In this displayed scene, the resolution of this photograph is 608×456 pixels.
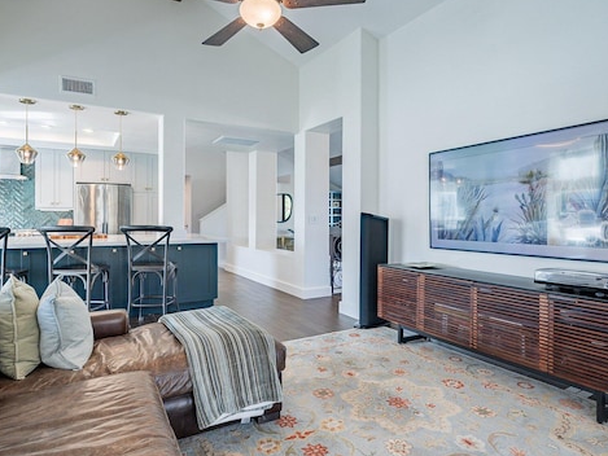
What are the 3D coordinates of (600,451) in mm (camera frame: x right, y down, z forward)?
(1489, 1122, 2035)

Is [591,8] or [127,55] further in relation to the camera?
[127,55]

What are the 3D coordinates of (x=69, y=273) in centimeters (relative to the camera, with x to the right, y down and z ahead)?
(-222, 43, 358)

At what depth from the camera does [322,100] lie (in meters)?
5.10

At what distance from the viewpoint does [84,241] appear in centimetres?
409

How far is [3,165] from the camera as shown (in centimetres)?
660

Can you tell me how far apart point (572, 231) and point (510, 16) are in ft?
6.02

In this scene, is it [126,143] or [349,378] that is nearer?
[349,378]

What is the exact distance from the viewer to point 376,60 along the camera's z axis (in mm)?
4509

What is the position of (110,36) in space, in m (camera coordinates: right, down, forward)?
(-2.26, -2.24, 4.37)

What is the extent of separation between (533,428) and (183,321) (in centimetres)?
211

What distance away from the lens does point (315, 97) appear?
17.2 feet

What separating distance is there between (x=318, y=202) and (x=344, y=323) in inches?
72.6

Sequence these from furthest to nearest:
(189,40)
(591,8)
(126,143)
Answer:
(126,143)
(189,40)
(591,8)

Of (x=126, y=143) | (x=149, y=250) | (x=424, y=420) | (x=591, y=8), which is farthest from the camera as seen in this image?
(x=126, y=143)

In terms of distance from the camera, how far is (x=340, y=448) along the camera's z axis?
200cm

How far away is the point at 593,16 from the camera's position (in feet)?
8.91

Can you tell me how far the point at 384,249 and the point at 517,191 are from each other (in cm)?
146

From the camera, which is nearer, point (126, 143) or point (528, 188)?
point (528, 188)

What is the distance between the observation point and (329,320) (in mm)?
4354

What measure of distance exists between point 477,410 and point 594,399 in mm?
851

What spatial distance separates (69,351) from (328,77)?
4.29 m

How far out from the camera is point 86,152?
707cm
